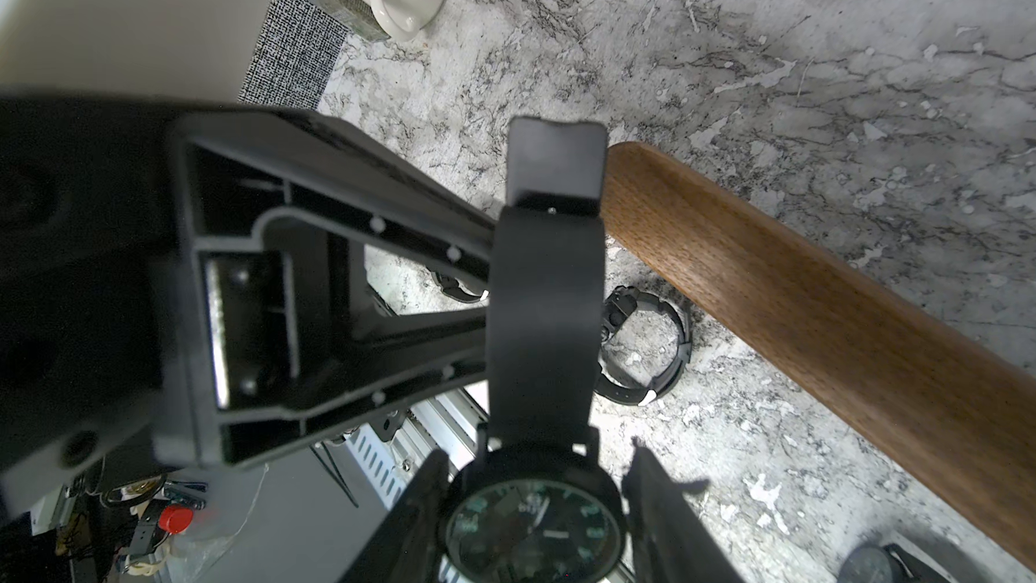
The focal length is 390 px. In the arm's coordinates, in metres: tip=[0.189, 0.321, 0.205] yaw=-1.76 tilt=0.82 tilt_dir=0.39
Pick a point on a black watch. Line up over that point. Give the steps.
Black watch: pixel (627, 299)
Going straight down, the gripper lands at: (543, 473)
Error right in the image ≈ -0.027 m (measured in the arm's xy plane; from this camera angle, the point appears right of the landing spot)
Error up in the image ≈ 0.052 m
Image right, in the arm's axes = (cos(yaw), sin(yaw)) = (cos(-1.76), sin(-1.76)) = (-0.188, -0.982)
Image up, in the arm's axes = (-sin(yaw), cos(yaw)) = (0.982, -0.188)
Move = error right × image right + error up × image up = -0.027 × (-0.188, -0.982) + 0.052 × (0.982, -0.188) = (0.056, 0.017) m
Target = tip + move = (0.189, 0.321) + (0.056, 0.017) = (0.245, 0.338) m
Length of the move = √(0.056² + 0.017²) = 0.059 m
Lined up before moving (within 0.02 m)? 0.059 ≥ 0.02, so no
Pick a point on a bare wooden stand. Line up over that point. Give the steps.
Bare wooden stand: pixel (1001, 451)
Going straight down, the gripper lands at: (543, 473)
Error right in the image ≈ 0.116 m
Error up in the image ≈ -0.003 m
Image right, in the arm's axes = (cos(yaw), sin(yaw)) = (cos(-1.76), sin(-1.76)) = (-0.188, -0.982)
Image up, in the arm's axes = (-sin(yaw), cos(yaw)) = (0.982, -0.188)
Move = error right × image right + error up × image up = 0.116 × (-0.188, -0.982) + (-0.003) × (0.982, -0.188) = (-0.025, -0.113) m
Target = tip + move = (0.189, 0.321) + (-0.025, -0.113) = (0.164, 0.208) m
Length of the move = √((-0.025)² + (-0.113)²) = 0.116 m
Lined up before moving (within 0.02 m)? 0.116 ≥ 0.02, so no
